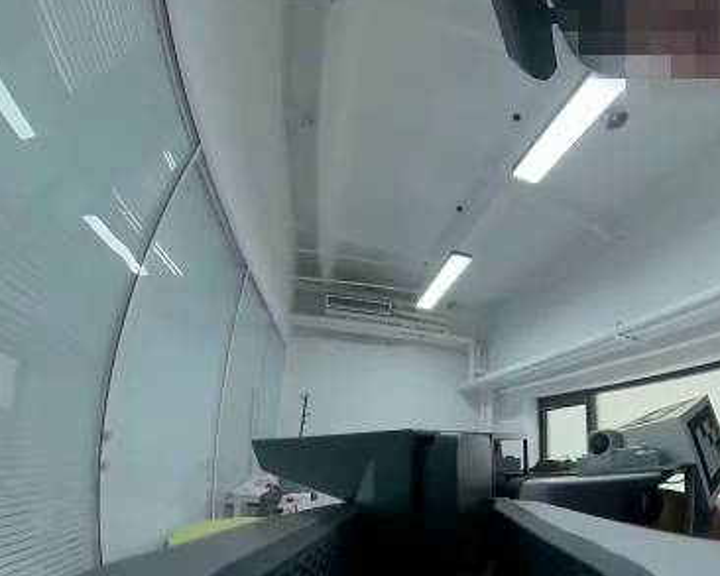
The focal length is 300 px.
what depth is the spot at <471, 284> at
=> 3.59 metres
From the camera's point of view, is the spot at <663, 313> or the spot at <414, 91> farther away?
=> the spot at <414, 91>
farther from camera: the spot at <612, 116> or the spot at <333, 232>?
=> the spot at <333, 232>
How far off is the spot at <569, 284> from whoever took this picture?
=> 2.61 metres
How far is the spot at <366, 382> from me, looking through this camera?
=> 4.01 metres
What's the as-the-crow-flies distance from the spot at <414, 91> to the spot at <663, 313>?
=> 2.22 metres
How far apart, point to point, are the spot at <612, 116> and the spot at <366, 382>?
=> 3.85 metres
